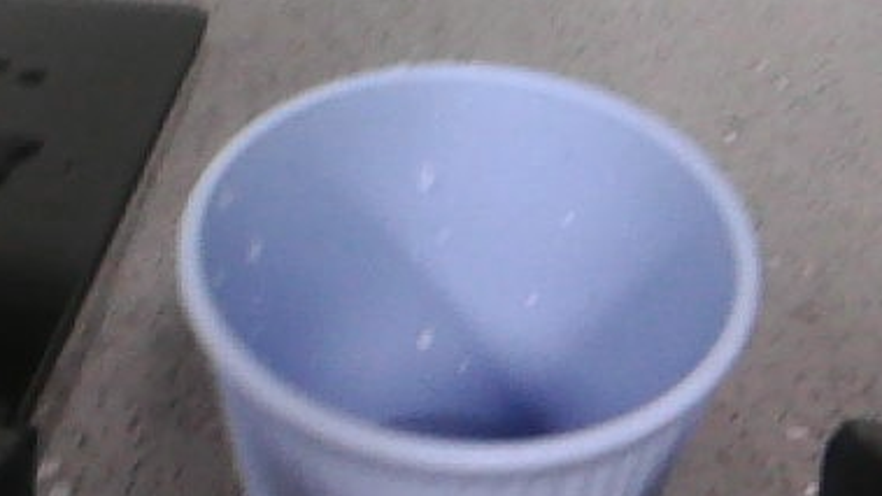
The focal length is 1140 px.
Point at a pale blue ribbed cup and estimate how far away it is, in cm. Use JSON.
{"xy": [468, 280], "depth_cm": 22.0}
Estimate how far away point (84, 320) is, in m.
0.293
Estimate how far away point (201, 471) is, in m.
0.259
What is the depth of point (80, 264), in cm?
30.1
